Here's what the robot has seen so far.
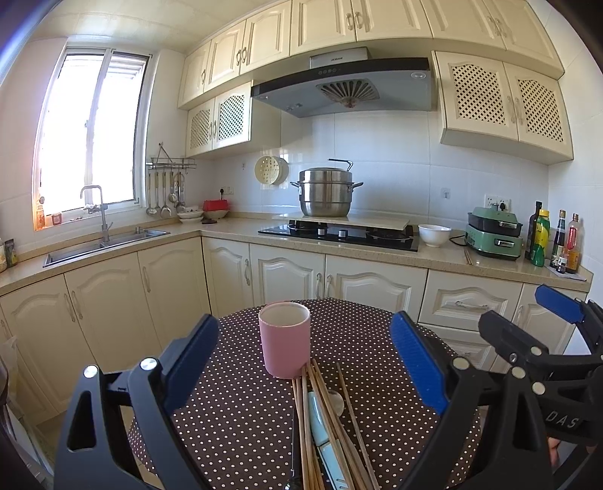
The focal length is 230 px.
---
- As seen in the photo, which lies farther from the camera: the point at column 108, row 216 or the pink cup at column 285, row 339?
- The point at column 108, row 216.
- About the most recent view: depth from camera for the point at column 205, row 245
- 51.9 inches.
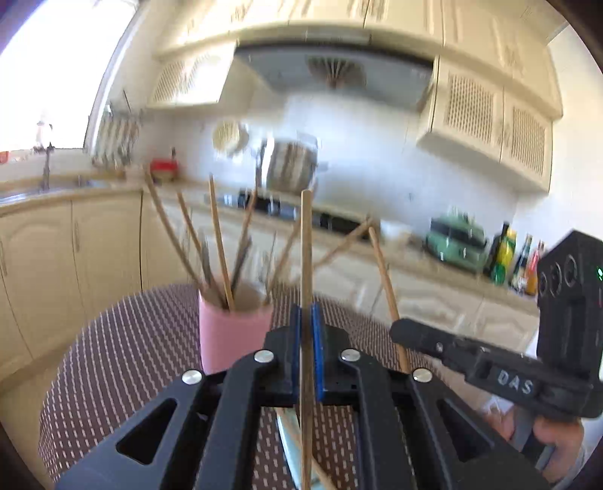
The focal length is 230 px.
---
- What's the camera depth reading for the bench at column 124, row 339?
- 9.2 inches.
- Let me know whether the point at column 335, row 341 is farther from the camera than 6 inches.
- No.
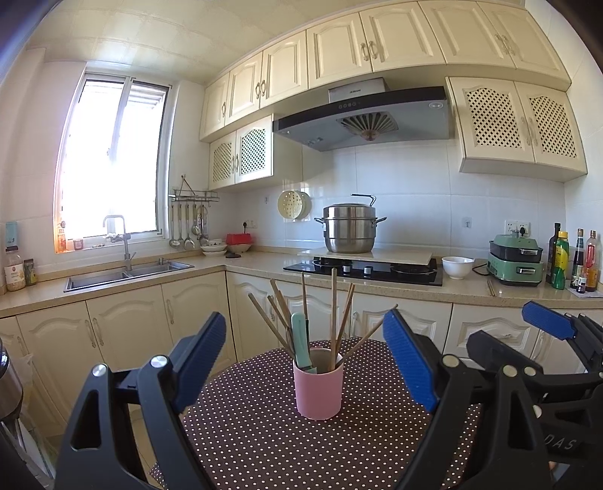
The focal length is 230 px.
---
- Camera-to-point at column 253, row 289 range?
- 49.3 inches.
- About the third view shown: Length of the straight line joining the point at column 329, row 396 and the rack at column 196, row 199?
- 72.1 inches.
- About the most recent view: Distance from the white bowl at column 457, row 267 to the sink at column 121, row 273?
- 72.8 inches.
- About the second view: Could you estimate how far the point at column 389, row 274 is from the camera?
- 28.9 inches.
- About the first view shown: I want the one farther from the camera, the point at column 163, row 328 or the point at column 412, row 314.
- The point at column 163, row 328.
